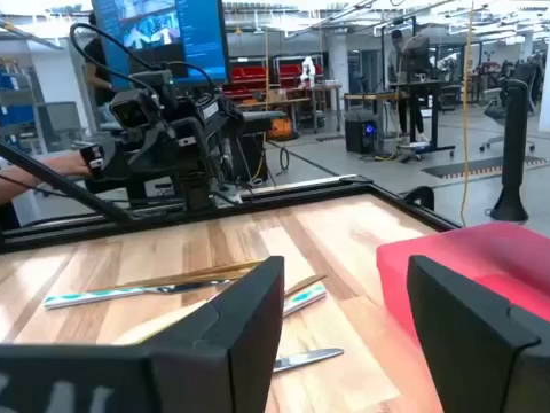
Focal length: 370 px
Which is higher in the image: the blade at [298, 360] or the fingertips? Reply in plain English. The fingertips are higher in the image.
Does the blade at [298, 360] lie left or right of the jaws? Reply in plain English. The side of the gripper that the blade at [298, 360] is on is the left.
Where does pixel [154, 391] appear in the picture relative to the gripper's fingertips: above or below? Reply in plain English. Pixel [154, 391] appears below the gripper's fingertips in the picture.
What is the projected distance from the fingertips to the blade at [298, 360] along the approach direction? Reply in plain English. The gripper's remaining advance to be level with the blade at [298, 360] is 7.1 in.
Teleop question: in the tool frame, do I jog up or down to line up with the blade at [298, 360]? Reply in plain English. For pointing at the blade at [298, 360], the required vertical shift in the end effector's frame is down.
